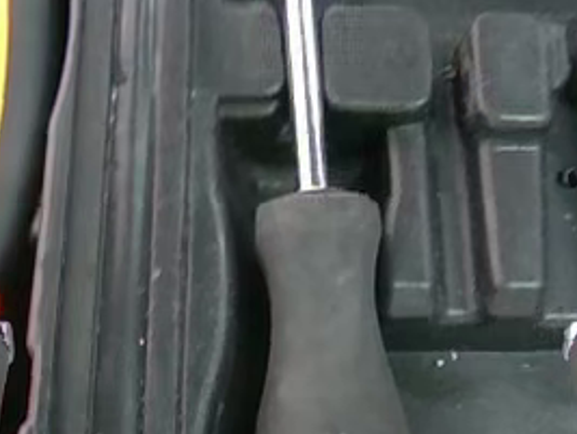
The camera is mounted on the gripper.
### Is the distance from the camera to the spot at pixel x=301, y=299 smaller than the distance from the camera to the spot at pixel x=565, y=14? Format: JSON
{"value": true}

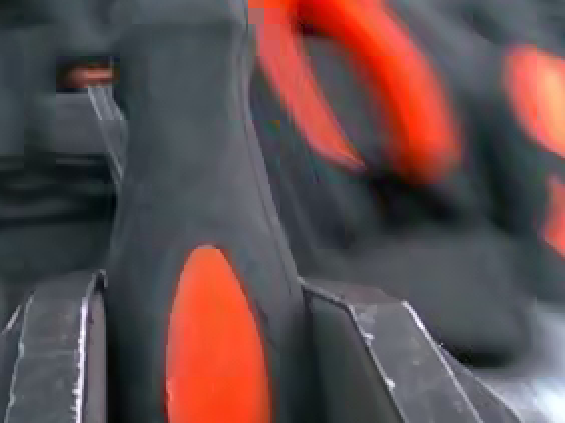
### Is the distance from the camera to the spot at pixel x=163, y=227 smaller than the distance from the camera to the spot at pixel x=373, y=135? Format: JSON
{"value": true}

